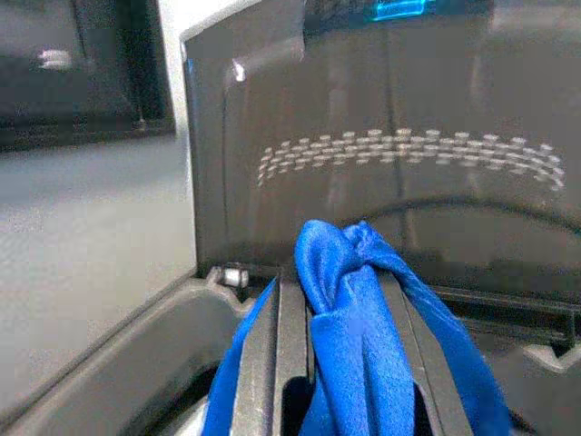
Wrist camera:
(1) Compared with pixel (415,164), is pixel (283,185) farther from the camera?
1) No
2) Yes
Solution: 2
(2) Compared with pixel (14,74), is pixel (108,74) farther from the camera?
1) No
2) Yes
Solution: 2
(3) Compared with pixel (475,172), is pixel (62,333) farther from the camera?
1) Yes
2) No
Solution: 1
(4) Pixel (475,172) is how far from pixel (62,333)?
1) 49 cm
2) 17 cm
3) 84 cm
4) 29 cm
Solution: 1
